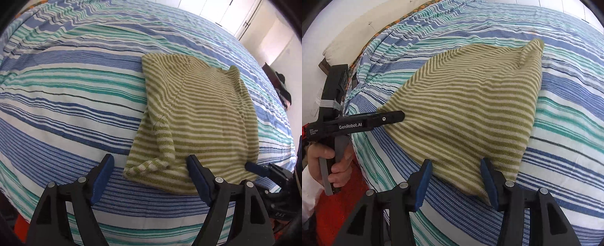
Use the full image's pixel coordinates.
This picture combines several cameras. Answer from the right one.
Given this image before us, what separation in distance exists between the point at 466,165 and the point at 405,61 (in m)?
0.421

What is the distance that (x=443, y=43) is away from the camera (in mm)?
340

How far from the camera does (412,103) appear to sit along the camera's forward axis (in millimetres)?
166

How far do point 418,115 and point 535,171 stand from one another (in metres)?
0.146

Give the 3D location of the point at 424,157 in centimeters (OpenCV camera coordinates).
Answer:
(-3.0, 3.6, 12.4)

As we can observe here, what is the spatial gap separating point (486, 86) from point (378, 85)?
39.5 centimetres

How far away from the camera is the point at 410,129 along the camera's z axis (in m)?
0.147

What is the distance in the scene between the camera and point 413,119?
0.498 ft

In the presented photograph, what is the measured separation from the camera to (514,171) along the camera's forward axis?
0.291 feet

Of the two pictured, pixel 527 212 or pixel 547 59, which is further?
pixel 547 59

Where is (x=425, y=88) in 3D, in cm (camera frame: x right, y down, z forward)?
(-4.3, -5.4, 17.8)

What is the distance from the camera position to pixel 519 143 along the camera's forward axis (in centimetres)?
9.2

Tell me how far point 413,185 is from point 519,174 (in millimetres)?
88

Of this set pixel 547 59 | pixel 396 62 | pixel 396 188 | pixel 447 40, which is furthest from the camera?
pixel 396 62

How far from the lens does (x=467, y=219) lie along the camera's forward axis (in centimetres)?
8.2

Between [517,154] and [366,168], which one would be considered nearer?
[517,154]

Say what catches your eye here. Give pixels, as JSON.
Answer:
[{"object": "red floor covering", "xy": [336, 211]}, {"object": "pale pillow", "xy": [346, 42]}]

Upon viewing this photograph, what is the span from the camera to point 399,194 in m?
0.059
